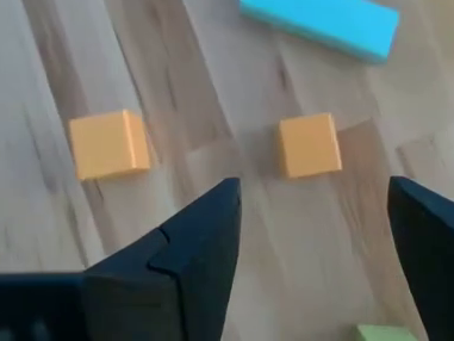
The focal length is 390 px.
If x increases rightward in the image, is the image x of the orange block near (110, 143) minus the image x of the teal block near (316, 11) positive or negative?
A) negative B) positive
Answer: A) negative
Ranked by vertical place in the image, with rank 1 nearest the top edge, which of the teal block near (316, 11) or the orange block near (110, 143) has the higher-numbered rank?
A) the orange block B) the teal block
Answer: A) the orange block
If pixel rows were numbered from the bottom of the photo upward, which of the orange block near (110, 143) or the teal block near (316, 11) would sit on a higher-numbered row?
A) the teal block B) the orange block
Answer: A) the teal block
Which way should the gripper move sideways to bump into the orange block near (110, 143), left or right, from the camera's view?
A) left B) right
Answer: A) left
